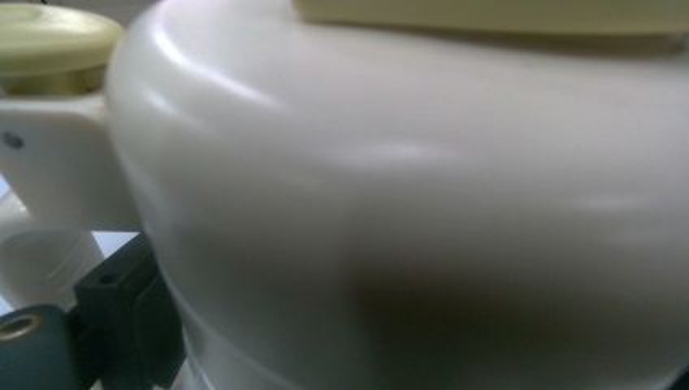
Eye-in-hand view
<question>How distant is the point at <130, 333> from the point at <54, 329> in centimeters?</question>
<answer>1</answer>
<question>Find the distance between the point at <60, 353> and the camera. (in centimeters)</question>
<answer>4</answer>
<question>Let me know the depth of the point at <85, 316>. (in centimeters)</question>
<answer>5</answer>
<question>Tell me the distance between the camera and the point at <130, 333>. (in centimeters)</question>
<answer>5</answer>
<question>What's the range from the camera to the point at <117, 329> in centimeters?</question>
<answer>5</answer>
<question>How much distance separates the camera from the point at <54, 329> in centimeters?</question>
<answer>4</answer>
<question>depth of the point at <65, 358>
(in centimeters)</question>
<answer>4</answer>
